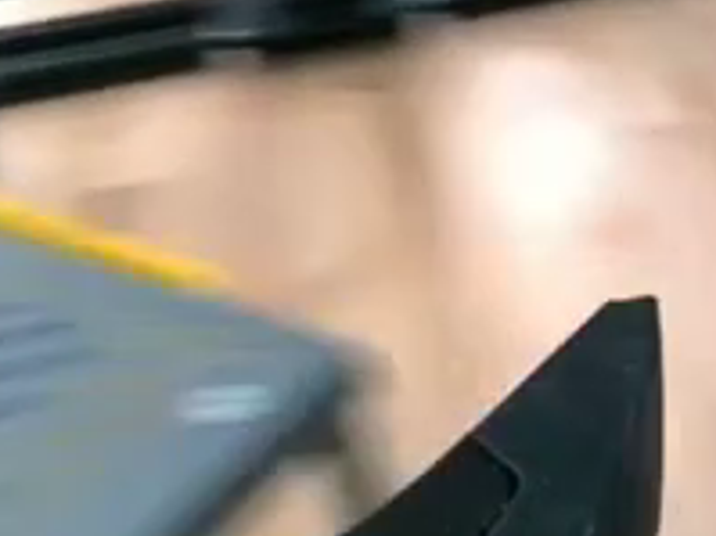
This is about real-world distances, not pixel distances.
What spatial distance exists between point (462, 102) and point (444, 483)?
0.529m

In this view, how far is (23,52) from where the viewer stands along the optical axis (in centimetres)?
71.4

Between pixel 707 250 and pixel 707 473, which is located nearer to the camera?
pixel 707 473

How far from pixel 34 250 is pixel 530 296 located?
8.76 inches

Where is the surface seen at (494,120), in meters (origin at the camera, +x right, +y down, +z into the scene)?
(0.067, -0.072, 0.569)

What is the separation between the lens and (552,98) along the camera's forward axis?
574 millimetres

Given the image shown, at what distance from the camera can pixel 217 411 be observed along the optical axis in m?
0.210

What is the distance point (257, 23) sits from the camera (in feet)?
2.200

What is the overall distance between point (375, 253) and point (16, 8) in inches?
15.73

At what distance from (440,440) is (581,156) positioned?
0.183 meters

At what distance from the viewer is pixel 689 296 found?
0.426 meters

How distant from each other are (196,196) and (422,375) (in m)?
0.186

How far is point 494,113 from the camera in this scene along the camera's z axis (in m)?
0.572

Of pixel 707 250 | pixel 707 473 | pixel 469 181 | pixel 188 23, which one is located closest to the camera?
pixel 707 473

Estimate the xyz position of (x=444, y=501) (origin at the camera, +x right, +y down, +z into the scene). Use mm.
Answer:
(5, 13, 69)

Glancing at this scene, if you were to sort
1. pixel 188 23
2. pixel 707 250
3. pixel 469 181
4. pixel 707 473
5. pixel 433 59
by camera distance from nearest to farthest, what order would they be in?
pixel 707 473 < pixel 707 250 < pixel 469 181 < pixel 433 59 < pixel 188 23

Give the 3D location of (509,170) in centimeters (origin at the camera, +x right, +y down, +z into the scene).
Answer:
(6.9, -4.4, 52.8)

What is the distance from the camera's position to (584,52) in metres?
0.609

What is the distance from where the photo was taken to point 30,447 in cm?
21.4

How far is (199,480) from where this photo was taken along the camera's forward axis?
0.198m

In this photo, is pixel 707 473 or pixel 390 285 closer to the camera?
pixel 707 473

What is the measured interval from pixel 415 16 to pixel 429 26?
13 millimetres

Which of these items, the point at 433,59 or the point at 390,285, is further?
the point at 433,59
